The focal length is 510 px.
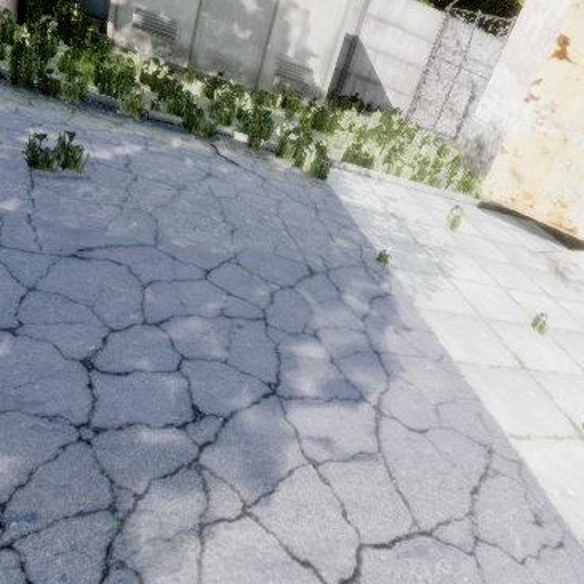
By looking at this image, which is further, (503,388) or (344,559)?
(503,388)

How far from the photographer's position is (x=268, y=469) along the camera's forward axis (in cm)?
324

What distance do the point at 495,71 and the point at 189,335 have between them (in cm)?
1342

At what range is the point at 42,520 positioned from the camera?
2.63 meters

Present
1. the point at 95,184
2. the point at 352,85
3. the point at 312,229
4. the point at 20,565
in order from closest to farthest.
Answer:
the point at 20,565
the point at 95,184
the point at 312,229
the point at 352,85

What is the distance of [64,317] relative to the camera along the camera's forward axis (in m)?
3.98

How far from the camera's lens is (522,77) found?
1282 cm

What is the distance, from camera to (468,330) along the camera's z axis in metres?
5.73

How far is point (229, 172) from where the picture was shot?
311 inches

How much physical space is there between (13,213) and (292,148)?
18.0 ft

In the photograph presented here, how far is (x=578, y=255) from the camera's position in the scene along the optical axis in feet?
30.9

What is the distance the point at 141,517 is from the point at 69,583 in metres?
0.43

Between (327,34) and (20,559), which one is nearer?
(20,559)

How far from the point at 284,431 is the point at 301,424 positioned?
0.52ft

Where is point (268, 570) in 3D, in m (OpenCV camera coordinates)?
(-0.11, 1.46, 2.67)

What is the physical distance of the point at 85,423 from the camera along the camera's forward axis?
3.20 metres

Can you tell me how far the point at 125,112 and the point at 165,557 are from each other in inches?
301

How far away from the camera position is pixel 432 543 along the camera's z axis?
306 cm

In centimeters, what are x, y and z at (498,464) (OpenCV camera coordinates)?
(165, 138, 385)

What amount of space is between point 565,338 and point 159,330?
17.0 feet

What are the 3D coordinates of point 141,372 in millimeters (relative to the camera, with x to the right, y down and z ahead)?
(-1013, 562, 3701)

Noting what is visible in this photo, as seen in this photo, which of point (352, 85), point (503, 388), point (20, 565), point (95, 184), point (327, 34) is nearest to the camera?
point (20, 565)

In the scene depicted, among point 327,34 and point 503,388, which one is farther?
point 327,34
